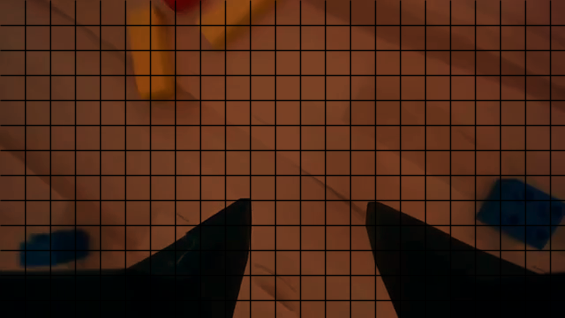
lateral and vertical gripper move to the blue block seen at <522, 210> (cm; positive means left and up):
[-13, -3]
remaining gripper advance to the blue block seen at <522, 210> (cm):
5
